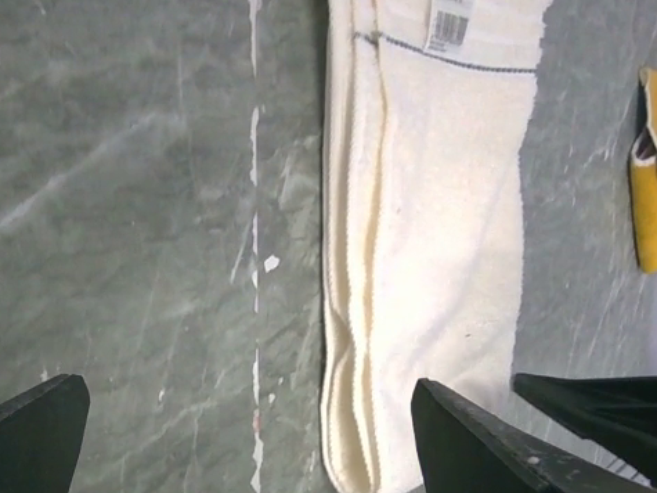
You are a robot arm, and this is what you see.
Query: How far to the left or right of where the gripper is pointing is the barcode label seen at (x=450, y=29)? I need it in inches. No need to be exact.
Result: 4 inches right
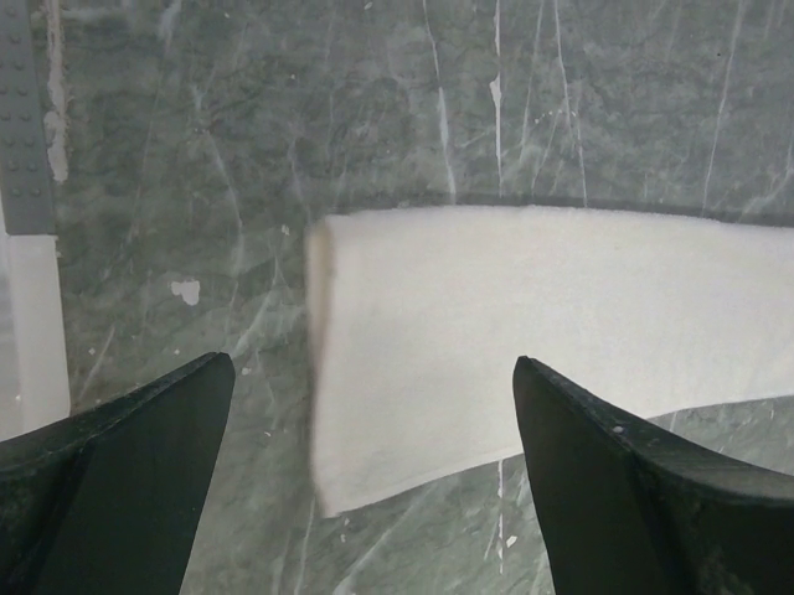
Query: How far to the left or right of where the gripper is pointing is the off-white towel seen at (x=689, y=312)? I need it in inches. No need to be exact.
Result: 9 inches right
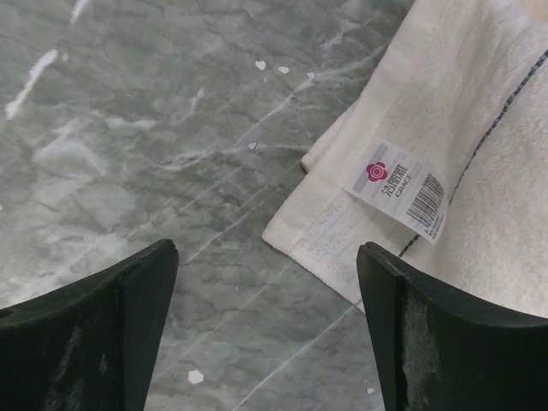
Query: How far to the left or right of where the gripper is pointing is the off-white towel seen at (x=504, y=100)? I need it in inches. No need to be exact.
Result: 3 inches right
